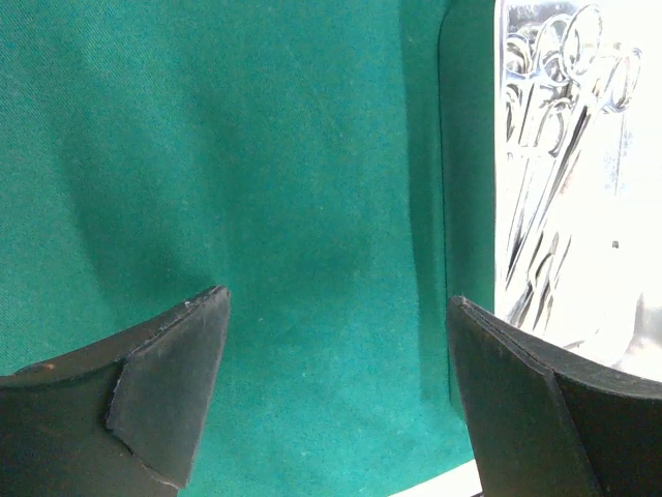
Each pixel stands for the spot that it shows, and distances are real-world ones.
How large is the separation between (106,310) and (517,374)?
0.138 m

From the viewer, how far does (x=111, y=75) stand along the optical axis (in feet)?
0.427

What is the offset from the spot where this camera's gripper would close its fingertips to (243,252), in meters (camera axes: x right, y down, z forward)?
(-0.037, -0.019, 0.012)

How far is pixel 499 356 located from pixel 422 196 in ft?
0.327

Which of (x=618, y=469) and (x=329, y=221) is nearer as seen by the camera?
(x=618, y=469)

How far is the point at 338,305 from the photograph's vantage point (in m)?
0.183

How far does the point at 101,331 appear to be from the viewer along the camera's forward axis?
0.485ft

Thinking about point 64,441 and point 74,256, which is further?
point 74,256

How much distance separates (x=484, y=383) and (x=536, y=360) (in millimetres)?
26

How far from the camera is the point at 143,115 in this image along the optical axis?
136 mm

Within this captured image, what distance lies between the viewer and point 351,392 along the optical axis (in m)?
0.197

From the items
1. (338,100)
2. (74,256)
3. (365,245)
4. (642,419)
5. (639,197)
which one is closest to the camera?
(642,419)

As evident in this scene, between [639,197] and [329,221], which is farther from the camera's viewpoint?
[639,197]

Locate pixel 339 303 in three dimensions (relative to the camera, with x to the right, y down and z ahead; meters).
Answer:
(0.001, 0.023, 0.183)

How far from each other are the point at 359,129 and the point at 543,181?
0.344ft

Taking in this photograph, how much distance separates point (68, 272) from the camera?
0.458 feet

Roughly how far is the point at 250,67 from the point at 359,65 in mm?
43

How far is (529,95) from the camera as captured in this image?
0.187 metres

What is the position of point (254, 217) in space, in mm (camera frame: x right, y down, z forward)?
(-32, -13, 159)

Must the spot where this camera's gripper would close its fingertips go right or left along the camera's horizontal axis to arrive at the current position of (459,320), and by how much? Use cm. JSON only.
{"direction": "right", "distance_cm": 4.1}

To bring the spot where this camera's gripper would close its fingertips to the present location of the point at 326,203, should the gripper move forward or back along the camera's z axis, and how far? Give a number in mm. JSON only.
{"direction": "forward", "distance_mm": 20}

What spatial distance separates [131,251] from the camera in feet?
0.476

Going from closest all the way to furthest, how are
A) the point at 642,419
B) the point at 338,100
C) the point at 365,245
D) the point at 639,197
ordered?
1. the point at 642,419
2. the point at 338,100
3. the point at 365,245
4. the point at 639,197

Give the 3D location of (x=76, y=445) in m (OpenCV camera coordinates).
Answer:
(-0.043, 0.032, 0.065)

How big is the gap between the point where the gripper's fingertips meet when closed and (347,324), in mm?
41

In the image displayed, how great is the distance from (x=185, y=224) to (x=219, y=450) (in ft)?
0.335

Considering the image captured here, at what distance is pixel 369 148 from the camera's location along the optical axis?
0.170 meters
